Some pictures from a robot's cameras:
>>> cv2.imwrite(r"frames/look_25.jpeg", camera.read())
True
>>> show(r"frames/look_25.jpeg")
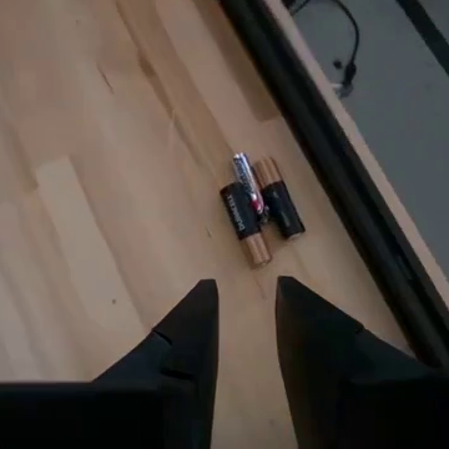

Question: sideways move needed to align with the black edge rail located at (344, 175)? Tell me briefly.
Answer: Should be 7.2 centimeters to the right.

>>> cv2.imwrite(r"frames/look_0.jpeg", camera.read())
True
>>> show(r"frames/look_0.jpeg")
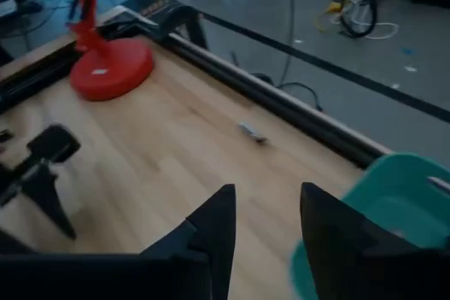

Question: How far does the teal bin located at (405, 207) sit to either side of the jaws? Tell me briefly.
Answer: About 14.9 centimeters to the right.

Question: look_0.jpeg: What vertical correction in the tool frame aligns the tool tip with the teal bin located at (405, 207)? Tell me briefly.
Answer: Nudge it 8.9 centimeters down.

